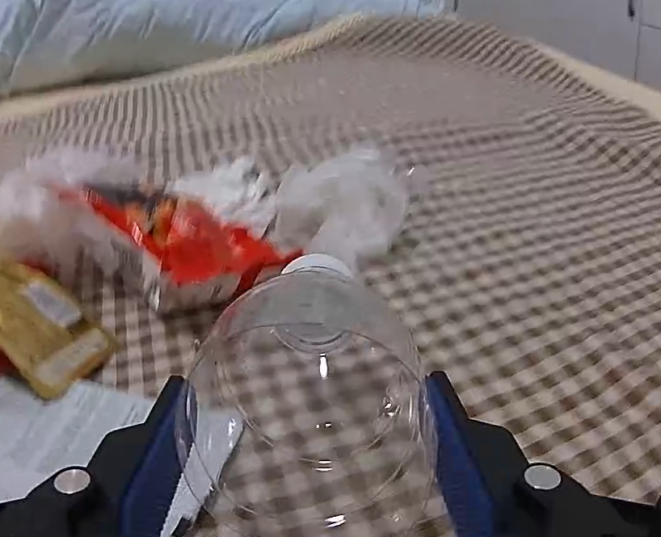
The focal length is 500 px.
Input: Which is the far one, the spot at column 624, row 197 or the spot at column 249, row 459?
Output: The spot at column 624, row 197, by depth.
Input: Checking: how far is the spot at column 16, row 163 from my camera right now in millimeters? A rough figure will do.
Output: Approximately 448 mm.
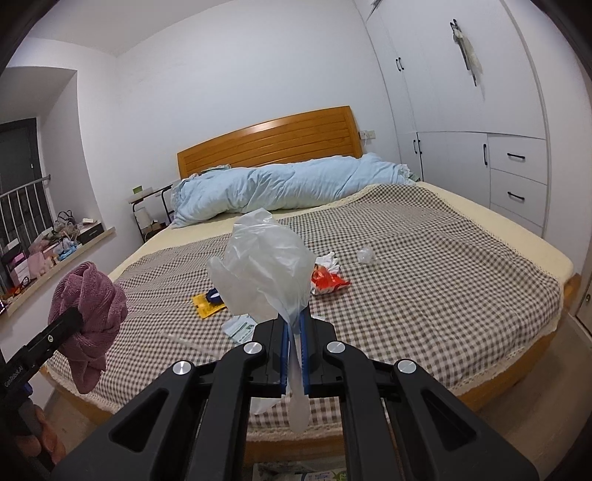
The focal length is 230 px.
Input: Which is the far one, the spot at column 221, row 320 or the spot at column 402, row 152?
Output: The spot at column 402, row 152, by depth.
Input: Checking: how far is the spot at column 396, row 160 from my camera right now in millimeters? A rough figure will do.
Output: Approximately 2089 mm.
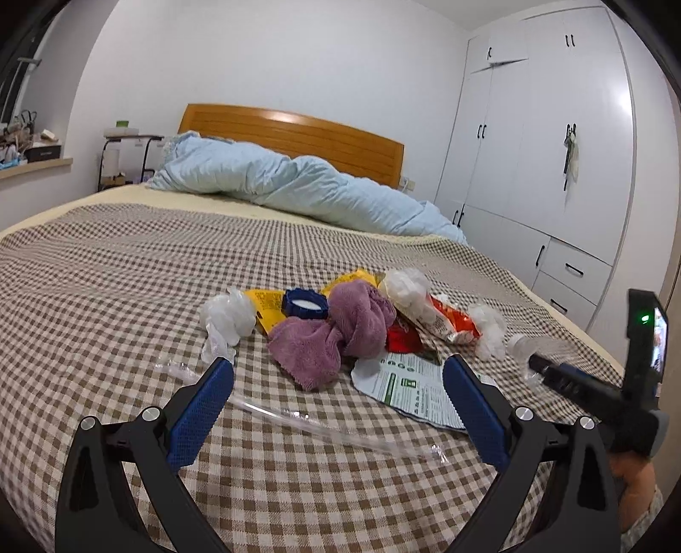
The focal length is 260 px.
Input: Which is the far one, the spot at column 247, row 478 or the spot at column 291, row 246?
Output: The spot at column 291, row 246, by depth.
Input: Checking: how far is the spot at column 397, row 188 from my camera right now in millimeters? A rough figure will do.
Output: Approximately 2092 mm.
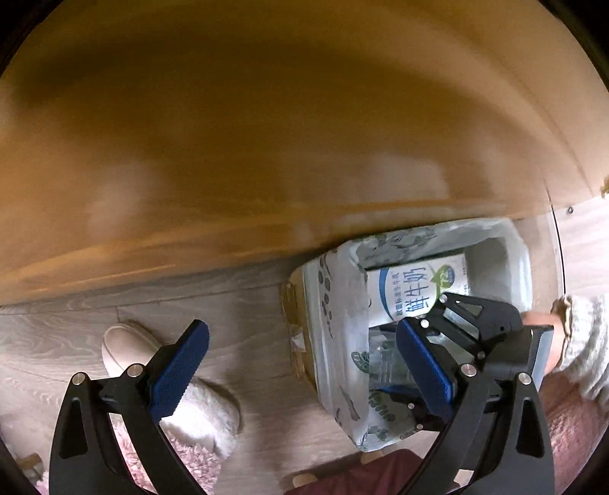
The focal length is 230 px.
Input: Which is the far one, the spot at column 252, row 333 or the spot at column 431, row 312?
Output: The spot at column 252, row 333, by depth.
Input: Checking: how far is the spot at column 373, row 251 from my camera right now in millimeters? A rough figure will do.
Output: Approximately 192 mm.
